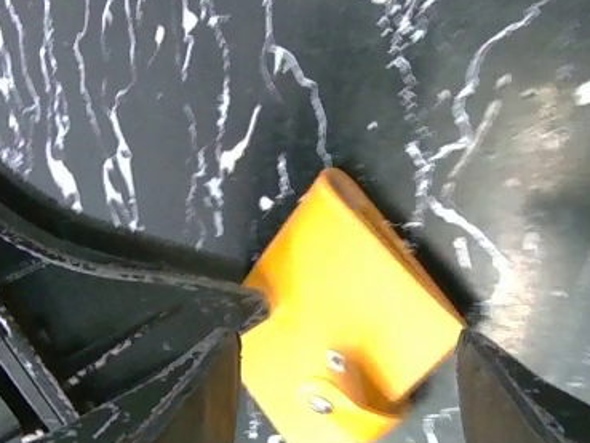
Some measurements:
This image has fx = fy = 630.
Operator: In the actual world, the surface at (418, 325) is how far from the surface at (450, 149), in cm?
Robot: 6.0 centimetres
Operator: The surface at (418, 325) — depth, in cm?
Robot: 20.9 centimetres
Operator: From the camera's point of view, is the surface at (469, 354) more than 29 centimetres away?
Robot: no
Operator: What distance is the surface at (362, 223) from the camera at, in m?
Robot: 0.216 metres
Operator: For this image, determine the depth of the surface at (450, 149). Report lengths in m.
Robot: 0.202 metres
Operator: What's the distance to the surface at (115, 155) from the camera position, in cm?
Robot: 32.9 centimetres
